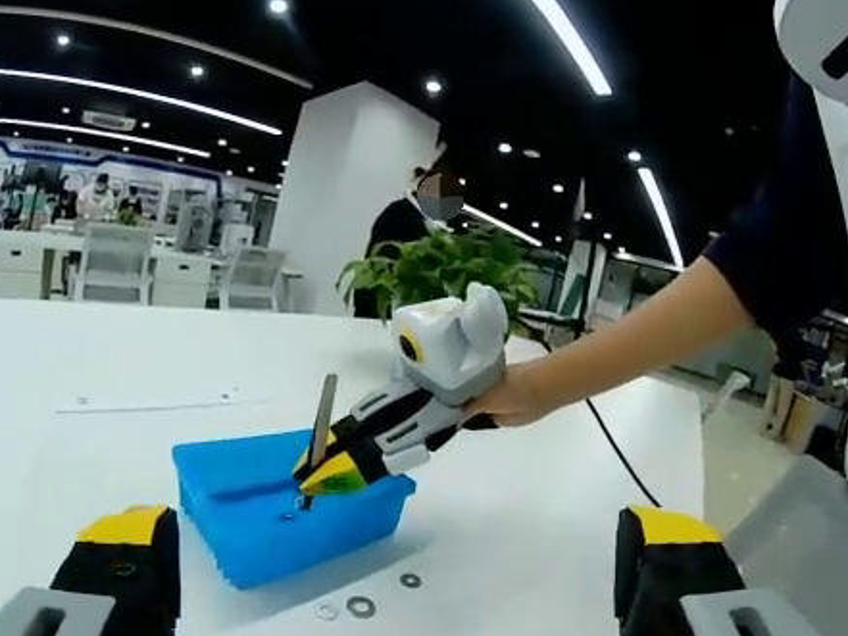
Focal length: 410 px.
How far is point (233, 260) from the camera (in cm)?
268.9
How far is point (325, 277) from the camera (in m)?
3.247
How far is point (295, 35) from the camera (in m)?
2.704
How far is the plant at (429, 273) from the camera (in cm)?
84.2
